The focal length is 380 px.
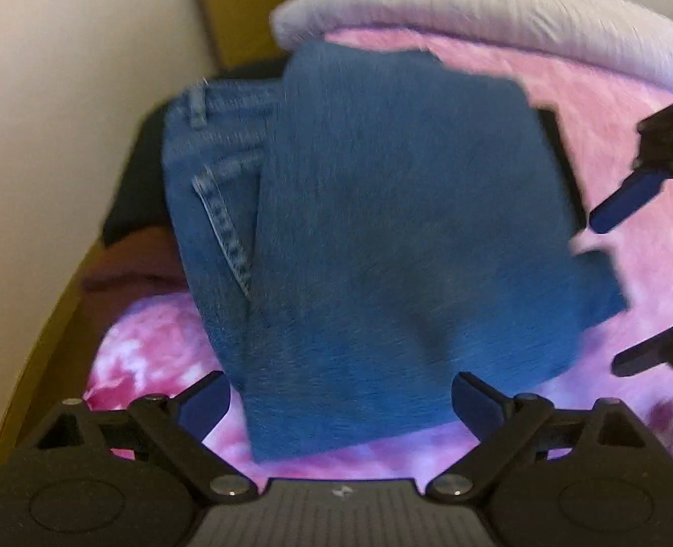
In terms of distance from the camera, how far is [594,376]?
0.659ft

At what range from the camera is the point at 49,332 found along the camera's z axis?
3.734 ft

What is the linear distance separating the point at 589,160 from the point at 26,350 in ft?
5.363

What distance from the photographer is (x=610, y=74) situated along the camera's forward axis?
52.3cm

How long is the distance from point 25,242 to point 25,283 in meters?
0.144

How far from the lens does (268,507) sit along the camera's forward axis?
5.5 centimetres

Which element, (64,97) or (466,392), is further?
(64,97)

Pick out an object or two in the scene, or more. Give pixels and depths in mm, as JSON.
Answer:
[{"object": "pink floral blanket", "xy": [612, 120], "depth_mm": 422}, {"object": "white quilt", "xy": [476, 5], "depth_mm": 521}]

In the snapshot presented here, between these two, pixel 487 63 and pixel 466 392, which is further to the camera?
pixel 487 63

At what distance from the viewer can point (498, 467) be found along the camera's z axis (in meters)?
0.063

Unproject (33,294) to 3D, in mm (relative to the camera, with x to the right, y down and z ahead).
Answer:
(-1092, 63, 1048)

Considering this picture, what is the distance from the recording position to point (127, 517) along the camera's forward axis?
46 millimetres

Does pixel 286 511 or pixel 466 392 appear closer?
pixel 286 511

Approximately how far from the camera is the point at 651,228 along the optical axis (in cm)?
27.7

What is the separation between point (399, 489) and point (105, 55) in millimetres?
1585

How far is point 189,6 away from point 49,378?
5.394 ft

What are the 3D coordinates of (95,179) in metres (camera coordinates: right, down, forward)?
(-0.935, -0.372, 1.233)

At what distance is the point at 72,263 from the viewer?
1.218 meters
